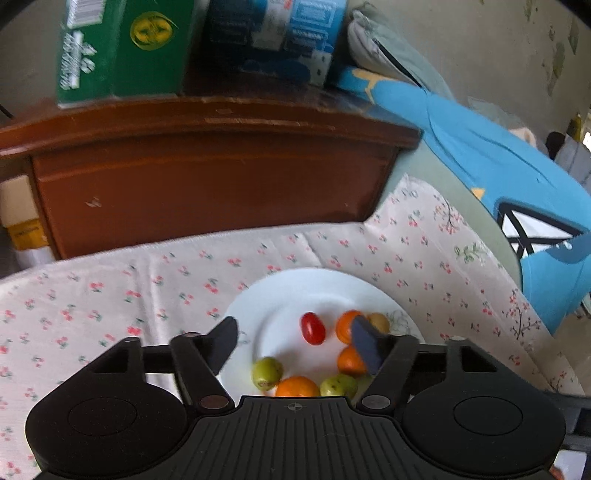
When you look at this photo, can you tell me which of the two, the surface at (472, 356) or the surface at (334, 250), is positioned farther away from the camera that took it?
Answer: The surface at (334, 250) is more distant.
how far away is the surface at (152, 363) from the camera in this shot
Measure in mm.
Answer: Approximately 85 millimeters.
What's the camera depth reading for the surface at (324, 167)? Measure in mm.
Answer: Roughly 316 millimeters.
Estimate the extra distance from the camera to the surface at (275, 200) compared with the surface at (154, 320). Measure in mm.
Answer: Around 100 millimeters, I think.
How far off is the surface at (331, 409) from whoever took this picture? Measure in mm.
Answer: Somewhere near 58 millimeters.
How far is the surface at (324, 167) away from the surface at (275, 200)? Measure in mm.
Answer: I'd say 71 millimeters.
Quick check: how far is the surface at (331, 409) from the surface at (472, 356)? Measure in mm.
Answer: 57 millimeters
